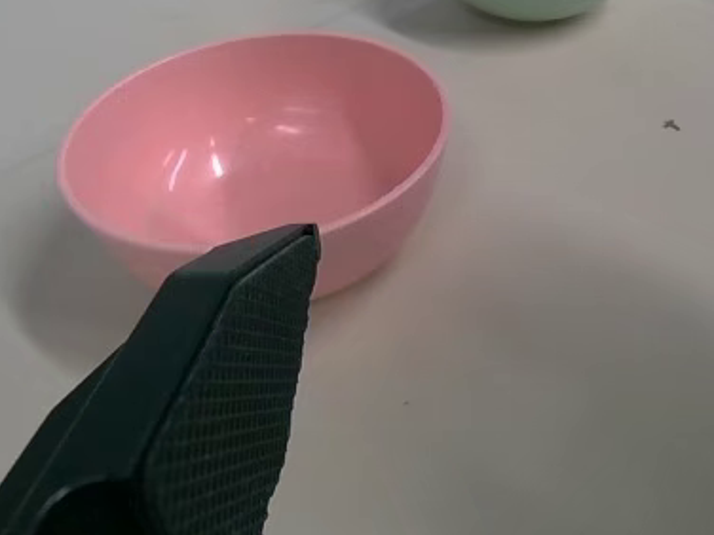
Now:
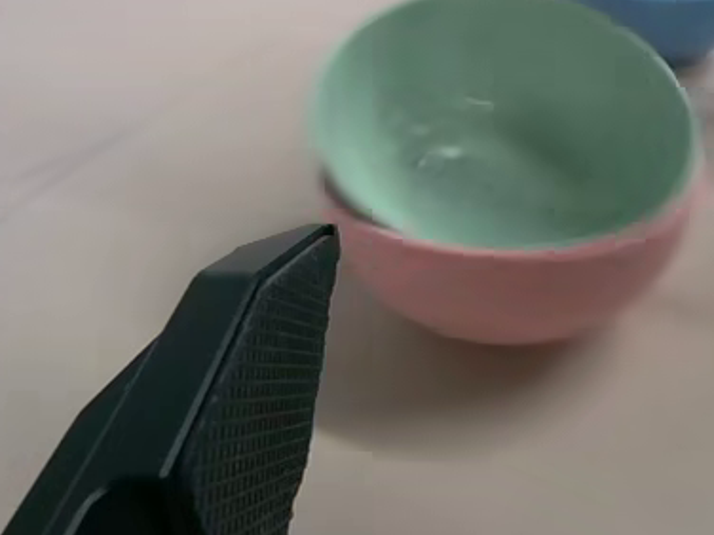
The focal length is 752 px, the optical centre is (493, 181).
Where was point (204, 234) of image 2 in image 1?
[473, 47]
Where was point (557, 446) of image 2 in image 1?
out of view
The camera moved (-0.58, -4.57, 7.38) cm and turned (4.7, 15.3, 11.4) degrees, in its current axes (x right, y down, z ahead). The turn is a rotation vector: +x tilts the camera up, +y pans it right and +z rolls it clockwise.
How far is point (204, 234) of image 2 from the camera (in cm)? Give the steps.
Same point in image 1: (473, 47)
Lens distortion: small
With the camera's turn undone = (473, 47) rotated by (-4.7, -15.3, -11.4) degrees = (247, 132)
Parallax in y = 132 − 234 = -102 px
Pixels from centre = 132 − 181 = -49 px
Depth = (focal length × move down − pixels from centre × move ahead) ÷ parallax = (752 × (-4.57) − (-49) × 7.38) ÷ (-102) = (-3436.64 − (-361.62)) ÷ (-102) = -3075.02 ÷ (-102) = 30.1 cm
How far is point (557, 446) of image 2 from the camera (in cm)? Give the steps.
Same point in image 1: out of view, so can't triangulate
Depth ≈ 21.9 cm
